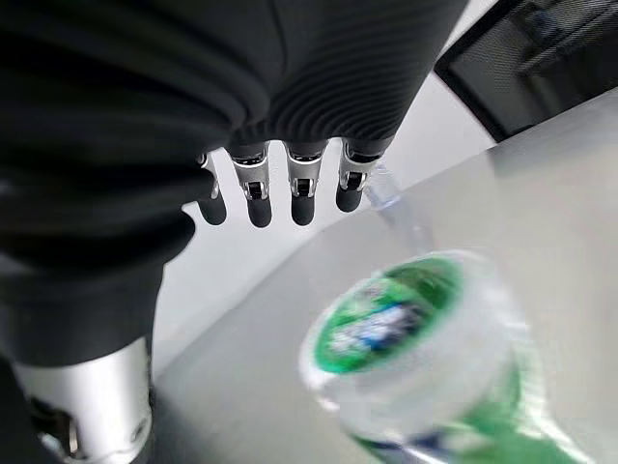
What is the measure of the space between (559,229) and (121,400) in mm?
299

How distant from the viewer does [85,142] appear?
0.144 feet

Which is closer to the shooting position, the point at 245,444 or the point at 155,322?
the point at 245,444

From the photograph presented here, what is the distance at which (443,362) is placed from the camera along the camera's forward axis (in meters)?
0.099

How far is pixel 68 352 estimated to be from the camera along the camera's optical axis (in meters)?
0.055

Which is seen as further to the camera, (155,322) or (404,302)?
(155,322)

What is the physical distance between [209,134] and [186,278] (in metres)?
0.728

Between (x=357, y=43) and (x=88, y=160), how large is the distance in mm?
53

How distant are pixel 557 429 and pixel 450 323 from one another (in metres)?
0.075

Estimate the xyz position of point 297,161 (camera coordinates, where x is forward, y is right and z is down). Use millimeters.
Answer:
(138, 2, -39)

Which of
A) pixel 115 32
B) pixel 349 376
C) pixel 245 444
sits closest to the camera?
pixel 115 32

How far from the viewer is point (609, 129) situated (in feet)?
1.102

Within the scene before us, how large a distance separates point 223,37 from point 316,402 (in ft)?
0.804

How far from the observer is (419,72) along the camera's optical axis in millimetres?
68

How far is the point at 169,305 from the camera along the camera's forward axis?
71.3 cm

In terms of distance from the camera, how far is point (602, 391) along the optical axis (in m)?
0.122

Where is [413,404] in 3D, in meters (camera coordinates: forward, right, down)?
(0.097, 0.038, 0.050)

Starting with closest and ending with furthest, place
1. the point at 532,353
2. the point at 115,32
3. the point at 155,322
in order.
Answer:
the point at 115,32 < the point at 532,353 < the point at 155,322

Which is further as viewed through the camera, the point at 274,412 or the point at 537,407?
the point at 274,412

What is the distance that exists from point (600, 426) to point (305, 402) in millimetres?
180

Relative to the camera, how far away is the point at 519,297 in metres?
0.199

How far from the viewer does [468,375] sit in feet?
0.329

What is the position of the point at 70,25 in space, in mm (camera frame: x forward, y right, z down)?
(38, -28, -28)
